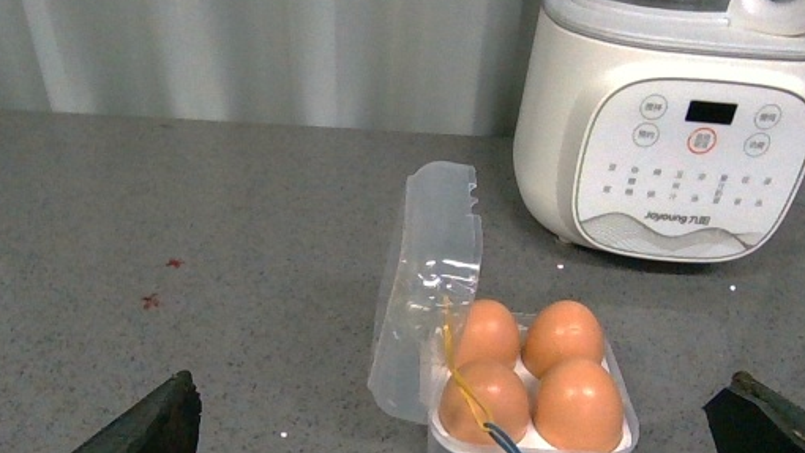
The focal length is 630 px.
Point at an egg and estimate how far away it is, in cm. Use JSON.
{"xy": [580, 404], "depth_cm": 28.4}
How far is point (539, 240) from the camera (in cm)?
51.9
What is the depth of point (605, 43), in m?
0.414
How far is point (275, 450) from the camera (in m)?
0.320
